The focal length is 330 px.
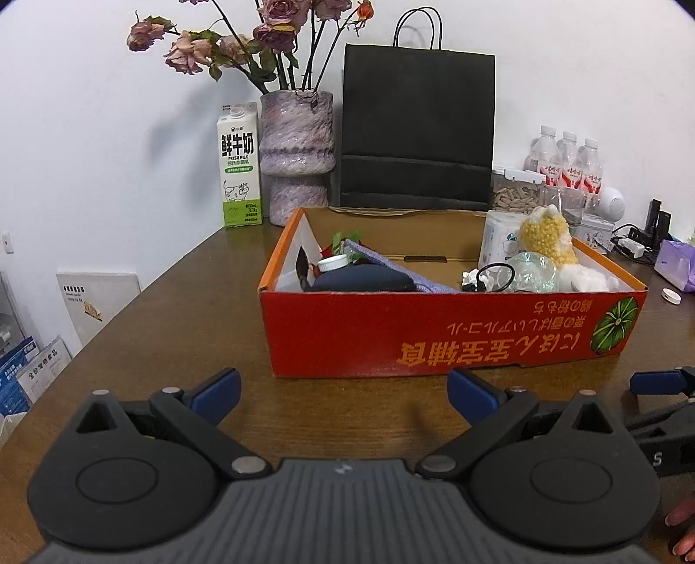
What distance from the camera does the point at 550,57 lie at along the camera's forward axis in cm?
45.0

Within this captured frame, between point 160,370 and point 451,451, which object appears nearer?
point 451,451

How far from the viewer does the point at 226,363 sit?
241mm

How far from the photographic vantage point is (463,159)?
19.14 inches

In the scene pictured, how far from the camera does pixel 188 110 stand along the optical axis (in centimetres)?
57.9

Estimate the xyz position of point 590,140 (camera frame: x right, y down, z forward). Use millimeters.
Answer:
(537, -328, 501)

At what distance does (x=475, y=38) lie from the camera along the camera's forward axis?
46.4cm

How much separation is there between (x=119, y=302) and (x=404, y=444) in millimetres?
970

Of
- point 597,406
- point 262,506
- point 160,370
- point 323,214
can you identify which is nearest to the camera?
point 262,506

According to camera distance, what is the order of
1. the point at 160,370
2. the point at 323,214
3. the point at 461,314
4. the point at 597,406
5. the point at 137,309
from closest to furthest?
the point at 597,406, the point at 461,314, the point at 160,370, the point at 137,309, the point at 323,214

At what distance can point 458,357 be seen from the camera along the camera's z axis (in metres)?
0.217

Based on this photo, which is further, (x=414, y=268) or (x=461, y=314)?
(x=414, y=268)

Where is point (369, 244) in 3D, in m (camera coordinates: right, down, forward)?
(0.032, -0.059, 0.418)

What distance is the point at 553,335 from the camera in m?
0.211

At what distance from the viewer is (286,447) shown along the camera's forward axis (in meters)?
0.174

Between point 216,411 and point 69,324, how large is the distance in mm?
1286

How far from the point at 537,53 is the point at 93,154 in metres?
1.108

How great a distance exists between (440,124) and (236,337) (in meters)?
0.448

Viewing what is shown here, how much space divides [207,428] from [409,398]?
0.535 ft

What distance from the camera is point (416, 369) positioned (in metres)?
0.221

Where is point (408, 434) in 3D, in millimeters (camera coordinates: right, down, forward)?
(39, 88, 182)

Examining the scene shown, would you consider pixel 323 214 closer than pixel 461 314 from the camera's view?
No

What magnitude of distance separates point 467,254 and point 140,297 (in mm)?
427
